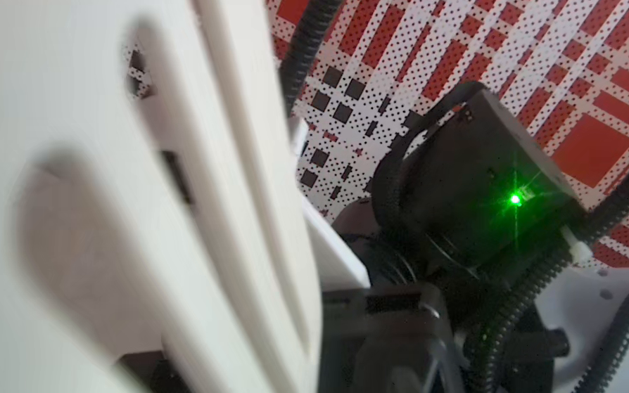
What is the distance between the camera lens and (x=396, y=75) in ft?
1.760

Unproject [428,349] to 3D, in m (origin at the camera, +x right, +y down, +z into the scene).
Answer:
(0.028, 0.034, 0.122)

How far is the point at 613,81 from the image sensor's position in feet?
1.646

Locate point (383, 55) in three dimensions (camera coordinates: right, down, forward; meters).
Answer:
(0.080, -0.152, 0.527)

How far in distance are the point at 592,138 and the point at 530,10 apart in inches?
6.47

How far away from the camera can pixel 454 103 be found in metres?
0.183

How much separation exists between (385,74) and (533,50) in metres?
0.163

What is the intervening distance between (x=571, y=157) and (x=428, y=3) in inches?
9.69

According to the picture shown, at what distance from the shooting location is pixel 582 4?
0.467m

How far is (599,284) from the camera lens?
0.739 ft

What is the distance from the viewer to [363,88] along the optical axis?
551 millimetres

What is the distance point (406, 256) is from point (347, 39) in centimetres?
38.1

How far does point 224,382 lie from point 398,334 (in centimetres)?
7.2

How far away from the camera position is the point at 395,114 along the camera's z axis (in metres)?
0.560

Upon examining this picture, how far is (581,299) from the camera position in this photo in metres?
0.224

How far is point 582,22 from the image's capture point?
476mm

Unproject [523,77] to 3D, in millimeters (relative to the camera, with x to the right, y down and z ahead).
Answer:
(236, -127, 515)

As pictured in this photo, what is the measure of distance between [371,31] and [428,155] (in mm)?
364
